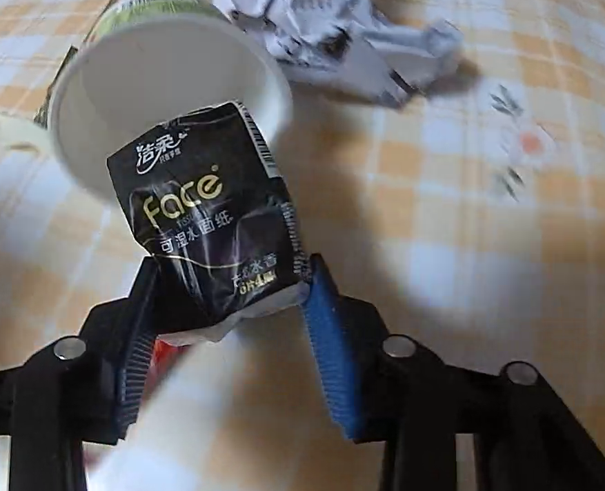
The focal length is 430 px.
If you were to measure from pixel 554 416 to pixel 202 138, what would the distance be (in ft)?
0.372

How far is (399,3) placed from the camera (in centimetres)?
23.7

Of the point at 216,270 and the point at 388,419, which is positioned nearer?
the point at 388,419

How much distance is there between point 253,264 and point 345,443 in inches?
2.84

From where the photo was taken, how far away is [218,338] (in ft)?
0.400

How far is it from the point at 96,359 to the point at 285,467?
8.3 centimetres

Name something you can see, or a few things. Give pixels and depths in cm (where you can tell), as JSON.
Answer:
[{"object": "crumpled paper", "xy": [330, 5], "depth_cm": 17.6}, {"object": "black tissue packet", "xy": [209, 212], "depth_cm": 11.3}, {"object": "green paper cup", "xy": [164, 95]}]

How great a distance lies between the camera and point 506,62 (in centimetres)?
20.8

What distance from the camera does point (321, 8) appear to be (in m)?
0.175

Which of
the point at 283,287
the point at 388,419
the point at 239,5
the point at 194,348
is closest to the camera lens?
the point at 388,419

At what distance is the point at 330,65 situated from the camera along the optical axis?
18.0 centimetres

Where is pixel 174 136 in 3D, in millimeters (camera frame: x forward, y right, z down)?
(118, -37, -32)

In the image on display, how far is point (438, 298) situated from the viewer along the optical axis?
15.4 centimetres

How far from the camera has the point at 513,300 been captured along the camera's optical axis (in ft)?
0.497

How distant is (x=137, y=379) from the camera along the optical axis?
8.4cm

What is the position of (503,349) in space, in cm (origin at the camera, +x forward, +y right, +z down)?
(14.3, 7.5, 4.1)

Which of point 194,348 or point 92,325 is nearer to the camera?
point 92,325

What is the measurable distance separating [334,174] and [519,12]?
7.40 inches
